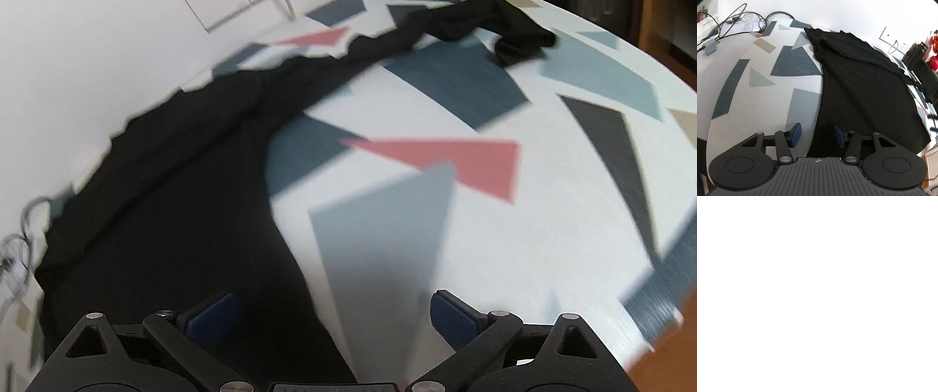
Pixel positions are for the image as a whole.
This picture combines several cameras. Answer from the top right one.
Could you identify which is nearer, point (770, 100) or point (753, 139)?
point (753, 139)

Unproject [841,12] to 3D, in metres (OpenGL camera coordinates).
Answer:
(0.103, 0.393, -0.380)

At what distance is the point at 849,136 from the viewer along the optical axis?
10.2 cm

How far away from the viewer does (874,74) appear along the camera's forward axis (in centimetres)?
29.0

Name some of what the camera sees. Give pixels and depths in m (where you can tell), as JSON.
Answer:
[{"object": "black long-sleeved garment", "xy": [862, 84], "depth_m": 0.244}, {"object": "small grey box", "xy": [711, 46]}]

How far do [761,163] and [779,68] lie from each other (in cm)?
19.0

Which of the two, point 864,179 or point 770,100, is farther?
point 770,100

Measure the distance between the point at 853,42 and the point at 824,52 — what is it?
7.76 inches

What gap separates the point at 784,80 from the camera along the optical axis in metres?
0.192

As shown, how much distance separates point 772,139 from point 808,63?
19.1 cm

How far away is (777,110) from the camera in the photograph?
156mm

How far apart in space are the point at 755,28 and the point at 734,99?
0.321m

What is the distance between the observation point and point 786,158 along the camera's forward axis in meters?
0.060

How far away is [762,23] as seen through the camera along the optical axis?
1.105 feet

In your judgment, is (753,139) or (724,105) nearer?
(753,139)

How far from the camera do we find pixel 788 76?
20.1 centimetres

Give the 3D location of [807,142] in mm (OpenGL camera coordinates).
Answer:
(-14, -56, -141)

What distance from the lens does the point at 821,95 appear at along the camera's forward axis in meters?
0.197
